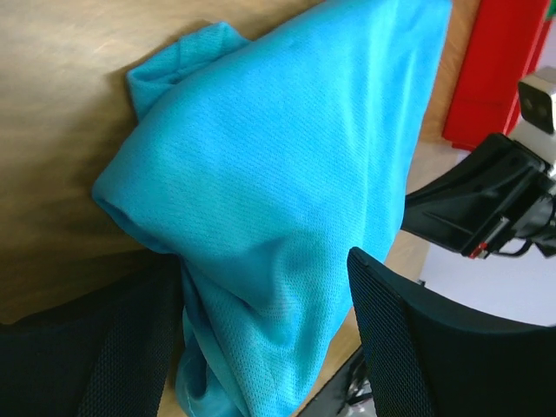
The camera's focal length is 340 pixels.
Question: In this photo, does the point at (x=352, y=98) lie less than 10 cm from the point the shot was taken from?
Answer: no

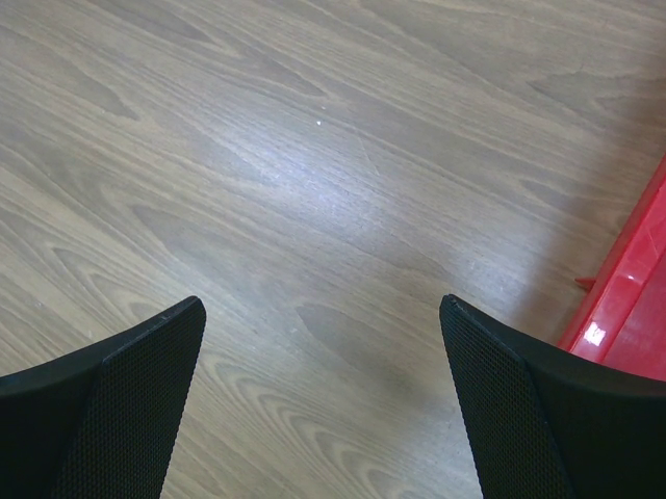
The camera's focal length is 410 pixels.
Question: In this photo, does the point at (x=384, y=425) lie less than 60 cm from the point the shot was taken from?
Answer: yes

